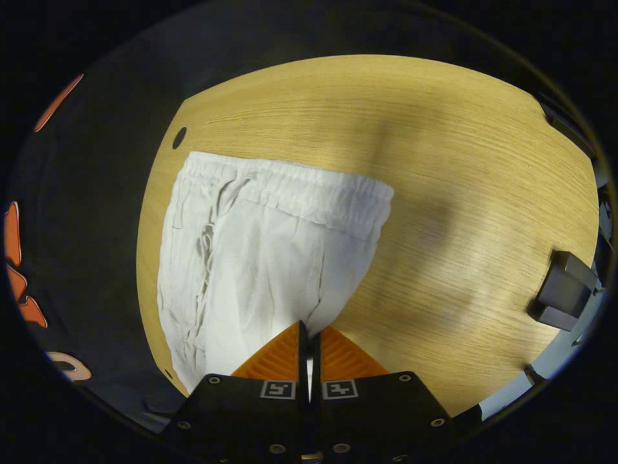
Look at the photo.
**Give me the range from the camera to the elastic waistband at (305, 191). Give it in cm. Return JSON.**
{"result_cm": 15.4}

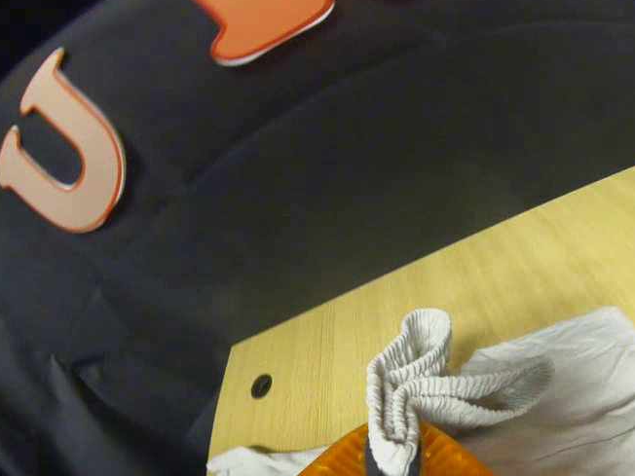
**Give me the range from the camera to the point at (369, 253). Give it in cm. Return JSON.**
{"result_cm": 46.2}

